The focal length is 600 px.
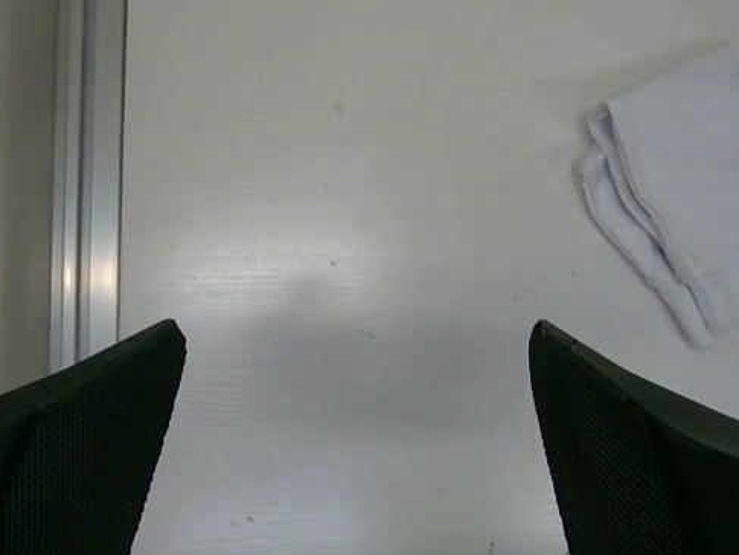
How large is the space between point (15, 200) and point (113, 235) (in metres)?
0.07

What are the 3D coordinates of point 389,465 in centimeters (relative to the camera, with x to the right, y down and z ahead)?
(1.5, 13.7, 43.9)

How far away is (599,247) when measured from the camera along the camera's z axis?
18.10 inches

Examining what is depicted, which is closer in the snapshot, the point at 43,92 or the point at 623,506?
the point at 623,506

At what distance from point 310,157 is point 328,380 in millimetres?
162

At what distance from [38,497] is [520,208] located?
41.0 cm

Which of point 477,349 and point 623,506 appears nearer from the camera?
point 623,506

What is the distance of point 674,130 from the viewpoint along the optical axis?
1.426ft

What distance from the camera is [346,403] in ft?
1.43

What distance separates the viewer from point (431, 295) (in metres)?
0.45

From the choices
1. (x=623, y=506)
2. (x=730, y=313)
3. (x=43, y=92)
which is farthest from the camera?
(x=730, y=313)

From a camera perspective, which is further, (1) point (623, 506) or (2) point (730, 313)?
(2) point (730, 313)

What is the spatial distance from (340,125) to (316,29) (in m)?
0.07

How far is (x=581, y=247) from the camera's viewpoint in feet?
1.50

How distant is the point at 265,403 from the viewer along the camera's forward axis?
0.43 metres

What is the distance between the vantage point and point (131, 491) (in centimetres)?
11.8

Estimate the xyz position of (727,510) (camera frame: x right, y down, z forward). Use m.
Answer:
(0.038, 0.025, 0.064)

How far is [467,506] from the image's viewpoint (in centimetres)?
44.4

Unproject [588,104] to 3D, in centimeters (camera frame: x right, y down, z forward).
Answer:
(17.2, -13.5, 46.1)

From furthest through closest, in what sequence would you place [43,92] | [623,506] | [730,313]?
[730,313] → [43,92] → [623,506]

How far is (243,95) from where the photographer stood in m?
0.43

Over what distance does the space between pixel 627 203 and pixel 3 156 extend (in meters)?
0.45

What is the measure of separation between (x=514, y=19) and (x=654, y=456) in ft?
1.46
